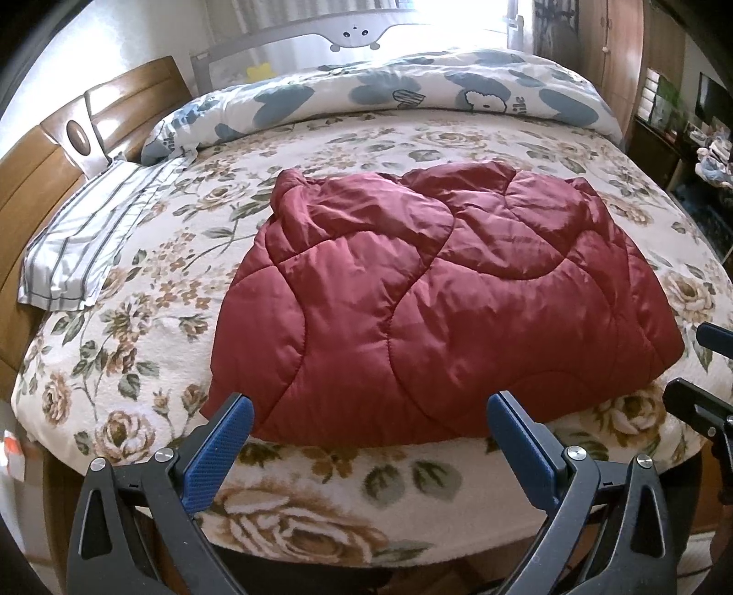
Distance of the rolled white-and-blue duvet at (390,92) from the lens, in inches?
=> 32.1
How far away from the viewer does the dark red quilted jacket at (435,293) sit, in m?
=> 0.231
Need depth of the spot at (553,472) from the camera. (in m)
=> 0.060
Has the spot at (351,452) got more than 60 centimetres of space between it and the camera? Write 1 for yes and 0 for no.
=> 0
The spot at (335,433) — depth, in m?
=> 0.211
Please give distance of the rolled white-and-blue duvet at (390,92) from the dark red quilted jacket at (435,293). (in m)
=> 0.948
